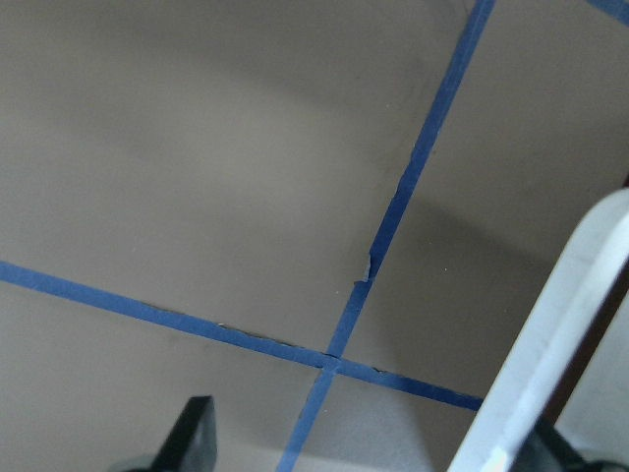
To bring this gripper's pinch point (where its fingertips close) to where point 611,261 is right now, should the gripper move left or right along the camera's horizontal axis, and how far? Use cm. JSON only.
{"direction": "right", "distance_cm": 8.6}

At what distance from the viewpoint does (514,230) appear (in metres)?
0.271

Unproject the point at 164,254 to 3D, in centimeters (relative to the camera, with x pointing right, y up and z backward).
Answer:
(-8.2, -1.1, -24.0)

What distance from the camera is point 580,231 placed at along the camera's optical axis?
161mm

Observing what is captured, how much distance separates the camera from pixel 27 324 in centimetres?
23.7

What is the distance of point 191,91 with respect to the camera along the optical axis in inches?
8.72

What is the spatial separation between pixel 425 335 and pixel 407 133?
0.123m

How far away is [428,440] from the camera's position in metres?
0.301

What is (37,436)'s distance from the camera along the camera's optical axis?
255 millimetres

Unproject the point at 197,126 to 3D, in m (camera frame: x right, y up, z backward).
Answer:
(-0.061, 0.053, -0.226)

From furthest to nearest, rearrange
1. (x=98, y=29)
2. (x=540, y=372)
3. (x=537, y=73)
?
(x=537, y=73) → (x=98, y=29) → (x=540, y=372)

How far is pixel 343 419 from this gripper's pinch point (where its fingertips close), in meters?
0.139

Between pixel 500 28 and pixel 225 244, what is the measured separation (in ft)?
0.608

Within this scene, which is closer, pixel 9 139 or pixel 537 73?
pixel 9 139

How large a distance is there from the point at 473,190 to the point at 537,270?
70 mm

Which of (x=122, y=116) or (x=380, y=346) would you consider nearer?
(x=122, y=116)

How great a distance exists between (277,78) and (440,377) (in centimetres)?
20.6

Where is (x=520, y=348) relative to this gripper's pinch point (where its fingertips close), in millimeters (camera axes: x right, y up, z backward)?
(60, 19, 0)

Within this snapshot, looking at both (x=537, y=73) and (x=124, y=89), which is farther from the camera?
(x=537, y=73)

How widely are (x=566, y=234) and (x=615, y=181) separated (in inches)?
1.69

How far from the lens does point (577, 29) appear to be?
0.806 feet

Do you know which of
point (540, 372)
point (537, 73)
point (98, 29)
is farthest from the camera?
point (537, 73)

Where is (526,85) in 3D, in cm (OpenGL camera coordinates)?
(11.3, 8.1, -24.9)

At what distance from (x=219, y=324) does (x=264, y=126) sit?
0.112m

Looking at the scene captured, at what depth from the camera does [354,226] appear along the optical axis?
254 millimetres

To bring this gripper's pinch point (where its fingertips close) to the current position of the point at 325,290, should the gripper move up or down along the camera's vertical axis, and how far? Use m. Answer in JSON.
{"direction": "up", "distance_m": 0.027}

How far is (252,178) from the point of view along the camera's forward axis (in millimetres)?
237
